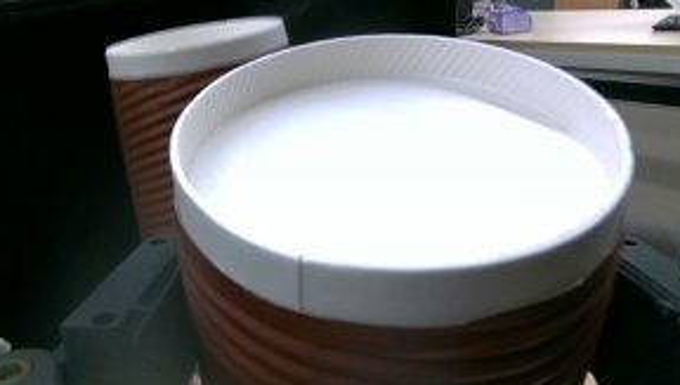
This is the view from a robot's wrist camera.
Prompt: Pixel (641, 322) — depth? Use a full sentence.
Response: Along the camera's viewing axis, pixel (641, 322) is 3.1 inches out.

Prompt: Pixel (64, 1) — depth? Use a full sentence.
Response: Along the camera's viewing axis, pixel (64, 1) is 49.0 inches out.

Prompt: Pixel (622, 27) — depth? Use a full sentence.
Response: Along the camera's viewing axis, pixel (622, 27) is 62.7 inches out.

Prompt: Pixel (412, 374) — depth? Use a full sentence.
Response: Along the camera's viewing axis, pixel (412, 374) is 2.3 inches out.

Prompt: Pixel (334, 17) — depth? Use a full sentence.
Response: Along the camera's viewing axis, pixel (334, 17) is 60.8 inches out.

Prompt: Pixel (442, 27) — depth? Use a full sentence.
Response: Along the camera's viewing axis, pixel (442, 27) is 52.3 inches out.

